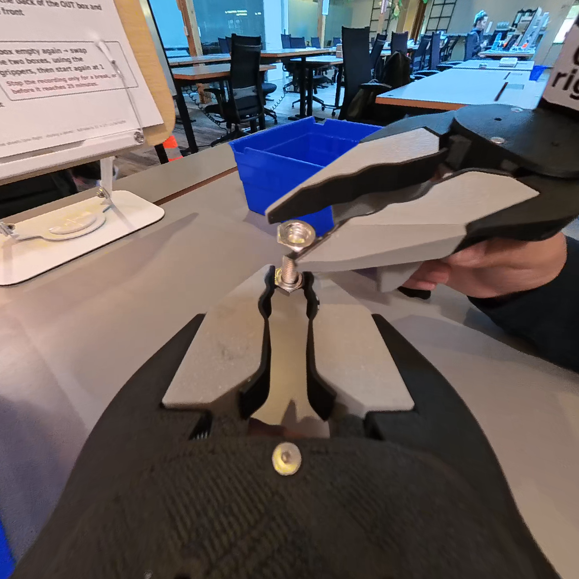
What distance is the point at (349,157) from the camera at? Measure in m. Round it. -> Measured from the camera, the point at (349,157) is 0.12 m away.
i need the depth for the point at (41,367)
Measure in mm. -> The z-distance from the camera to the point at (41,367) is 217 mm.
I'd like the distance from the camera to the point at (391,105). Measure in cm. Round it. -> The point at (391,105) is at a depth of 178 cm.
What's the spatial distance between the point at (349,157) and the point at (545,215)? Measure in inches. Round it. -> The distance of the point at (349,157) from the point at (545,215) is about 3 in.
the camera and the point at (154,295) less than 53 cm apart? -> Yes.
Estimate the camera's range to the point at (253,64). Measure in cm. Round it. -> Relative to the camera, the point at (253,64) sits at a depth of 246 cm.
